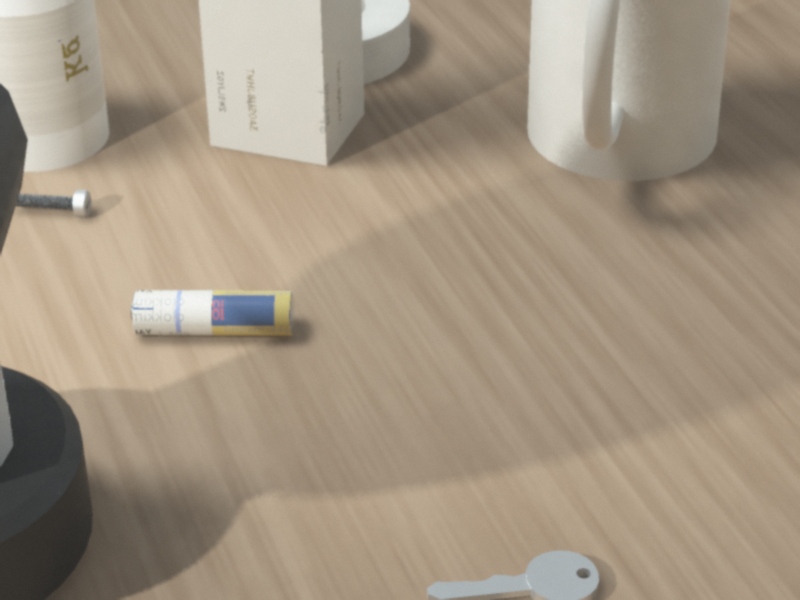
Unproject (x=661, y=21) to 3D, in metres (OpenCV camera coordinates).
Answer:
(0.089, -0.095, 0.636)

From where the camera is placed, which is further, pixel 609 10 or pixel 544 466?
pixel 609 10

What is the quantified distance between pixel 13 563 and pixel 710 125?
0.316m

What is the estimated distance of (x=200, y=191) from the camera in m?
0.670

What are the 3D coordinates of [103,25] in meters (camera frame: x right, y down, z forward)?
(-0.123, -0.114, 0.776)

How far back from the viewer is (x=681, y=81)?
0.653 metres

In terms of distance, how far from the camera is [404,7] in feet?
2.442

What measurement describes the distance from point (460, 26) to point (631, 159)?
13.5 centimetres

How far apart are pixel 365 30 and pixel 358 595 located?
0.956 ft

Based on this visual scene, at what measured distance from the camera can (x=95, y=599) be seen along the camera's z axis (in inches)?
19.79

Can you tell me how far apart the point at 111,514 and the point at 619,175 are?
238mm

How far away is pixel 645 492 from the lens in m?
0.535

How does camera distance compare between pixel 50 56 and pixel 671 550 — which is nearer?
pixel 671 550

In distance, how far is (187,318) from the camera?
59.0 cm

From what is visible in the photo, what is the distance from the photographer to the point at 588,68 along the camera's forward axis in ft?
1.999

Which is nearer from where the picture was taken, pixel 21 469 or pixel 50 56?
pixel 21 469

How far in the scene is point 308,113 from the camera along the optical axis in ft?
2.203
